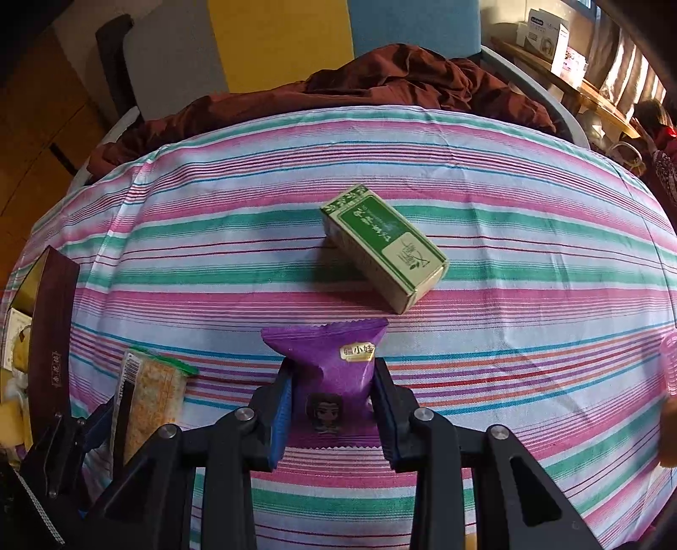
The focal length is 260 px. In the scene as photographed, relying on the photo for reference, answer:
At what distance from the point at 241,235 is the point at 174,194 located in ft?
0.357

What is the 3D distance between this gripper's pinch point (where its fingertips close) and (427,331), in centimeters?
5.4

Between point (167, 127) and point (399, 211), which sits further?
point (167, 127)

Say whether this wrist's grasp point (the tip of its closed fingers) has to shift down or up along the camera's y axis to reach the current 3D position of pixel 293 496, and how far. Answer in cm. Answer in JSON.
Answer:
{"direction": "down", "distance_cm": 7.0}

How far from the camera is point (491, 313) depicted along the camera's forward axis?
0.134m

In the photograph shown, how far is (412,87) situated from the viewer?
0.297m

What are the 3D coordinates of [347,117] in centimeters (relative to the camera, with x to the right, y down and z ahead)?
(1.4, -18.0, 21.8)

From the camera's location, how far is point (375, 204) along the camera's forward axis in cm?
13.6

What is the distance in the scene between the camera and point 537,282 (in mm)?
137

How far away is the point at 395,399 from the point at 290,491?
83 mm

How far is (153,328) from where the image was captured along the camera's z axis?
15.2cm

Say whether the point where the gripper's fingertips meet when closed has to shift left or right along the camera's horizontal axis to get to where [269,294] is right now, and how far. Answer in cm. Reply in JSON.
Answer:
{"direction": "left", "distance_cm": 3.9}

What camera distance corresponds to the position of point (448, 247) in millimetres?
154

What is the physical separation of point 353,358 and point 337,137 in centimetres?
19.8

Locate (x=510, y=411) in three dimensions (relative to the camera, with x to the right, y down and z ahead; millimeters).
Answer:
(100, 65, 111)

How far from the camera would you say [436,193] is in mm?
171

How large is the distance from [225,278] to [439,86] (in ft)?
1.461

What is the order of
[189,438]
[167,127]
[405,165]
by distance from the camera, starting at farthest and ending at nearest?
1. [167,127]
2. [405,165]
3. [189,438]

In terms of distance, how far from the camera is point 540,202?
6.30 inches

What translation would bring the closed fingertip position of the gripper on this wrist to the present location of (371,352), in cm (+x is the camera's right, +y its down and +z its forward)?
(1.4, -1.4, -2.7)

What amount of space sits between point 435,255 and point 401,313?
1.44 inches

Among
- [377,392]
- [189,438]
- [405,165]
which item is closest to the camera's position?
[189,438]

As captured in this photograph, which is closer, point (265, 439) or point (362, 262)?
point (265, 439)

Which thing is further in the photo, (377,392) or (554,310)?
(554,310)

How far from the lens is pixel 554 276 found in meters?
0.137

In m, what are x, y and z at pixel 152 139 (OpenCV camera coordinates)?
(-0.299, -0.259, 0.297)

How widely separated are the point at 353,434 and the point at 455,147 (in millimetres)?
238
